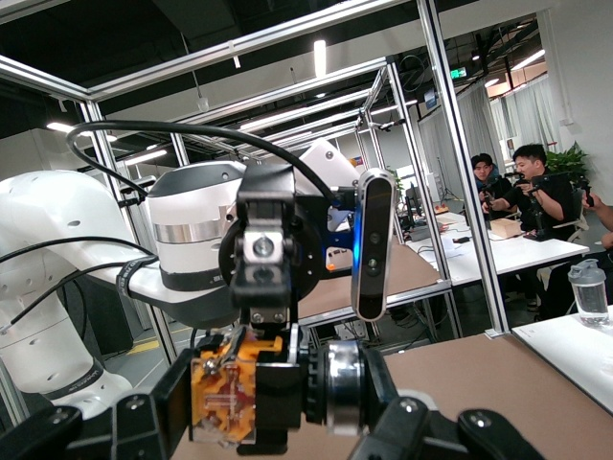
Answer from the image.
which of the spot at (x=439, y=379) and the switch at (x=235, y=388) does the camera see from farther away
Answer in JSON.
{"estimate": "spot at (x=439, y=379)"}

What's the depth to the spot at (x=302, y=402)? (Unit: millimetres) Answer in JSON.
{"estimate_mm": 134}

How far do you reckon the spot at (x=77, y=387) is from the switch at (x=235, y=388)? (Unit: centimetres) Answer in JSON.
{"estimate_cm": 65.9}

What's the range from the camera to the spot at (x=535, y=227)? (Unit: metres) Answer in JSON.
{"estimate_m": 2.265}

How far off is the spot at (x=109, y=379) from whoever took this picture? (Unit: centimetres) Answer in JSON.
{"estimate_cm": 68.5}

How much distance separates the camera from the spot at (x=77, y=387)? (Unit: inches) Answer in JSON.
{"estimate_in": 24.8}

